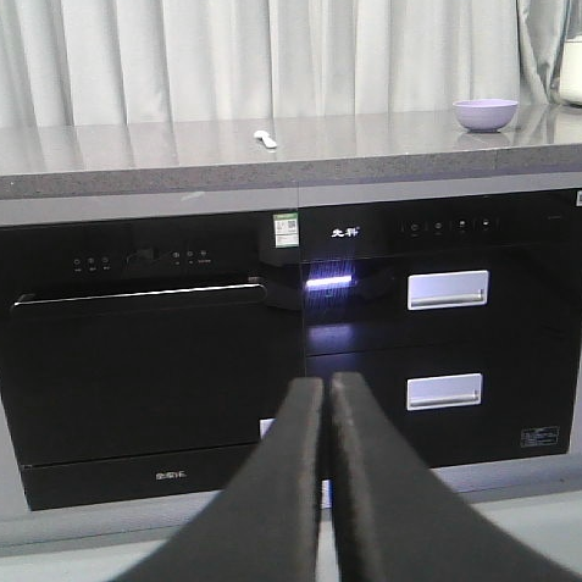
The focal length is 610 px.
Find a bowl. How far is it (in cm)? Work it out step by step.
Pixel: (483, 115)
Edges: (456, 115), (513, 115)
Apparent size = 513 − 456 = 57 px
Real size ≈ 11.2 cm
Depth = focal length × real size / apparent size = 610 × 11.2 / 57 = 119.9 cm
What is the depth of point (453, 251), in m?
1.188
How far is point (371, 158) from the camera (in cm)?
108.7
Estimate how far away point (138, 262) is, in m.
1.118
